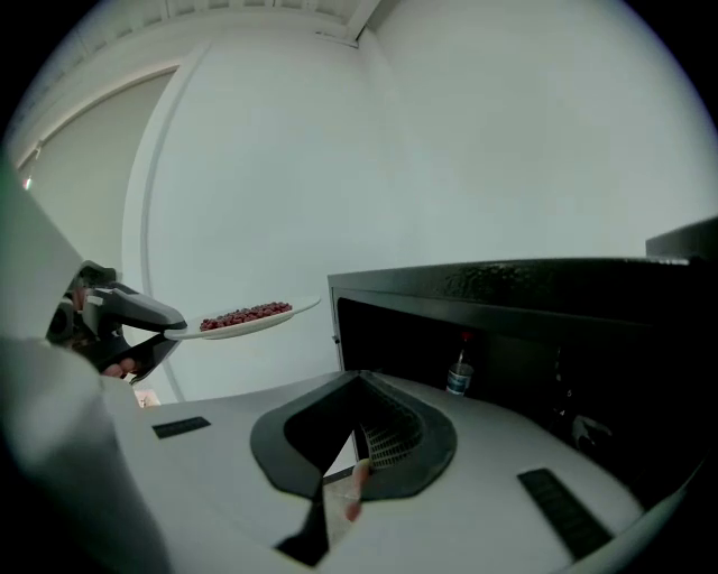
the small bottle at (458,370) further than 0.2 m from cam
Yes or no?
yes

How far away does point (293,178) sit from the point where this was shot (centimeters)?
48.6 cm

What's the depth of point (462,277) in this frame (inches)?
3.1 in

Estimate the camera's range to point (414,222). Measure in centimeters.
57.8 cm

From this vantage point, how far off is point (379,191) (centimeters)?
62.9 cm

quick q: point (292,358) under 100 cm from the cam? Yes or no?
yes

